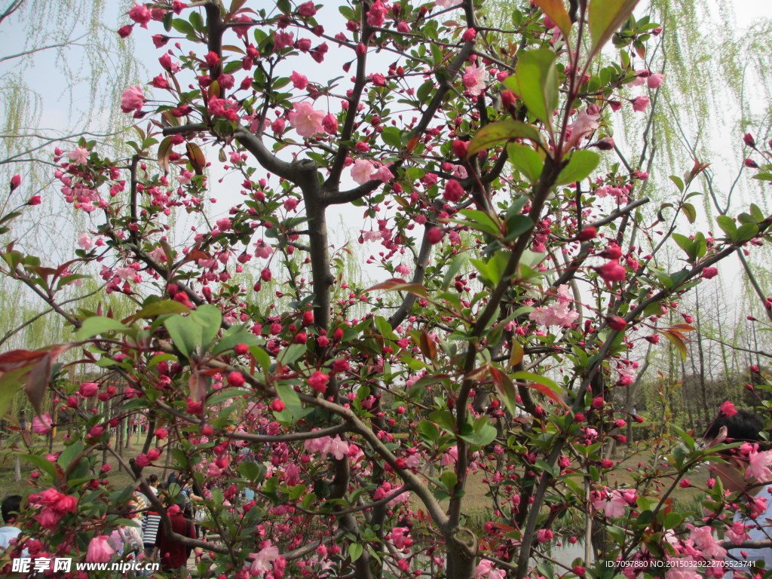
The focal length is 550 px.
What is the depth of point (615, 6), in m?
0.295
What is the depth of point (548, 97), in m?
0.303
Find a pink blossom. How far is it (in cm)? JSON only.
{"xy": [556, 310], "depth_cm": 61.5}
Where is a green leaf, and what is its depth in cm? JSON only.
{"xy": [537, 83], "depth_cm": 30.4}
